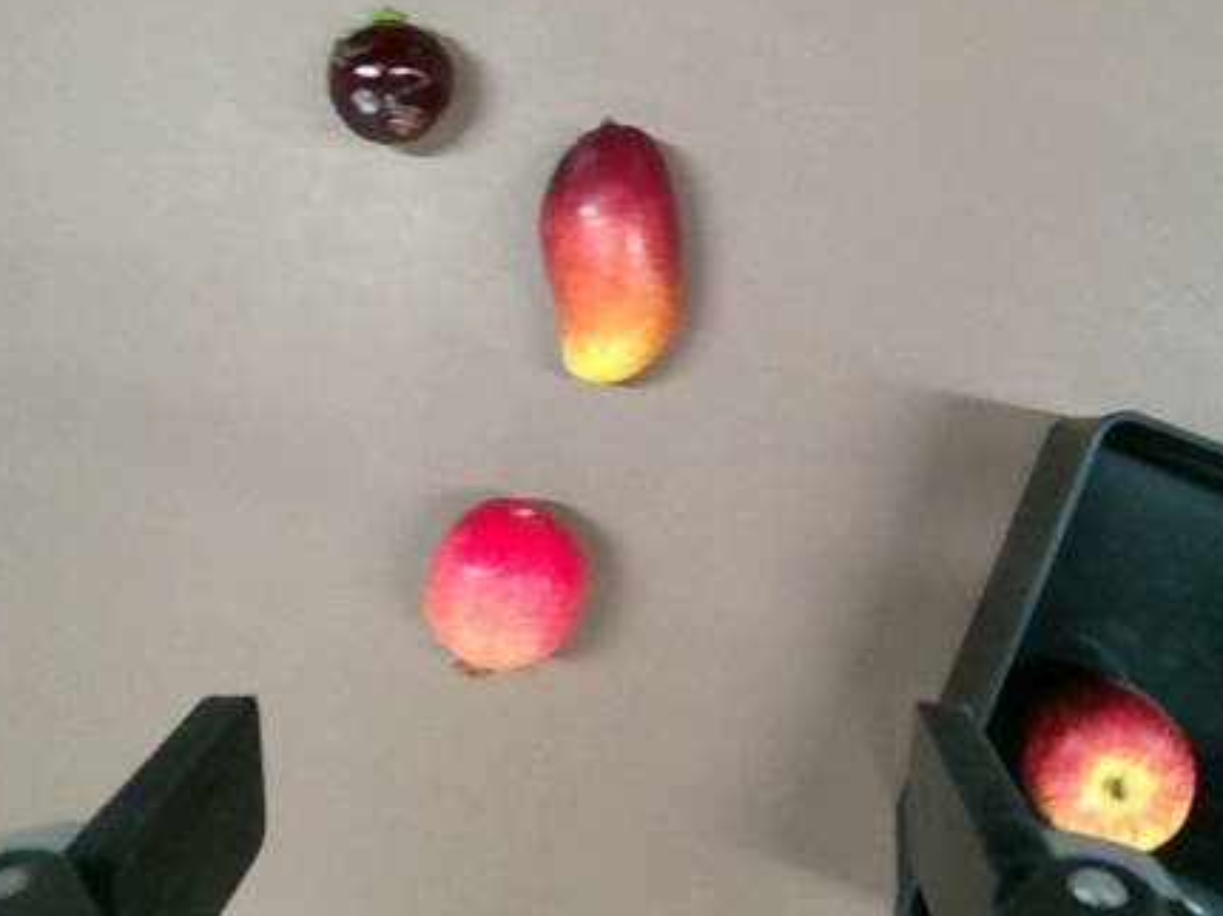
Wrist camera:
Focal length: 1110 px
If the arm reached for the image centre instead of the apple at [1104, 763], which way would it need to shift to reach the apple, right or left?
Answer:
Right.
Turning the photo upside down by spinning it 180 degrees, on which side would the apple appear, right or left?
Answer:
Left.
